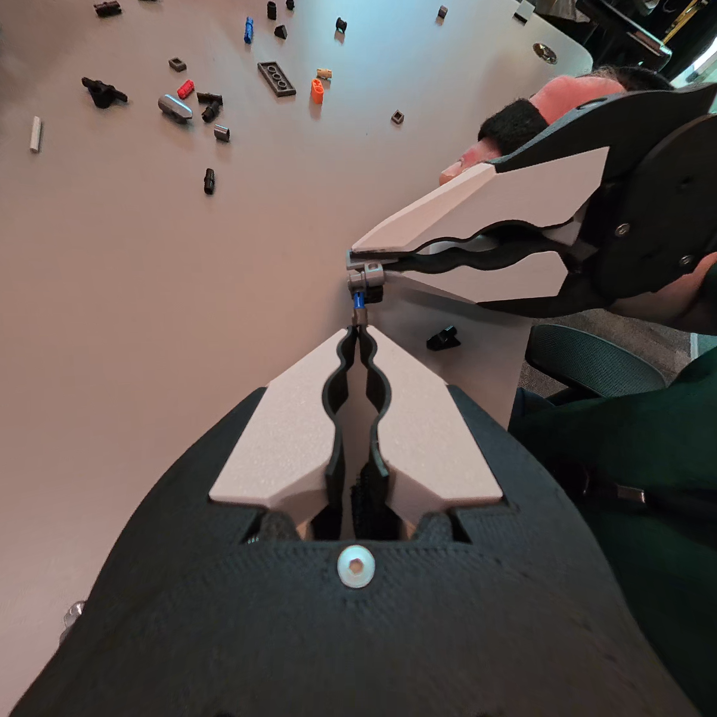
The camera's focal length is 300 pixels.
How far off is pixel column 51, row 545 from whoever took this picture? approximately 0.121 meters
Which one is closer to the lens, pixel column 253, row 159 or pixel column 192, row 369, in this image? pixel column 192, row 369
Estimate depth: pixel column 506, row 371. approximately 0.206 meters
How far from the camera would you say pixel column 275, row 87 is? approximately 0.227 meters
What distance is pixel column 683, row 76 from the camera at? approximately 2.254 meters
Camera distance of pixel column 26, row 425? approximately 0.131 meters
